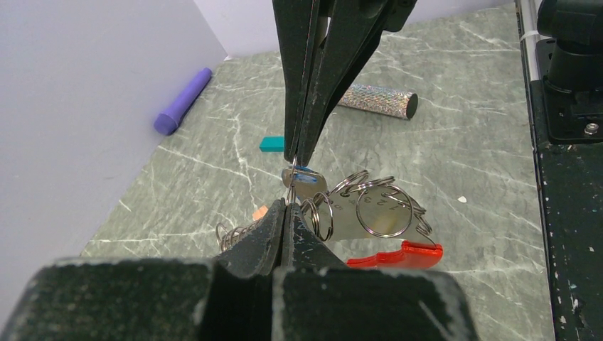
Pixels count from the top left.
### Of the glittery cylinder located at (377, 99) and the spot at pixel (242, 25), which has the smaller depth?
The glittery cylinder located at (377, 99)

### Of the spot at pixel (216, 15) and the teal block located at (271, 145), which has the smaller depth?
The teal block located at (271, 145)

### In this image, is the spot at pixel (504, 44) over 200 millimetres away from the camera? Write 1 for yes and 0 for no.
1

### What is the distance between the camera and the spot at pixel (92, 40) in mm? No need to be exact. Write numbers in words.
Five hundred eighty-nine millimetres

